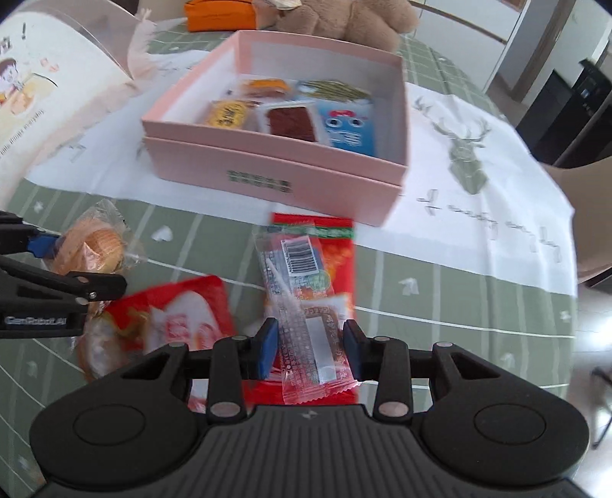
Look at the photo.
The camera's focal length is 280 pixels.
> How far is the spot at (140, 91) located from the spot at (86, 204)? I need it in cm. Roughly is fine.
18 cm
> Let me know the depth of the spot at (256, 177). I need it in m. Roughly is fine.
0.19 m
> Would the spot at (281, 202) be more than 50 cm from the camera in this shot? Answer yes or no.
no
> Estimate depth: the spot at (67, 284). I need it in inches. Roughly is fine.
4 in
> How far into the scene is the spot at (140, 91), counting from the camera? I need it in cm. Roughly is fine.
28 cm
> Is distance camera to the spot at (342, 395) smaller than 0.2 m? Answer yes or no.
yes
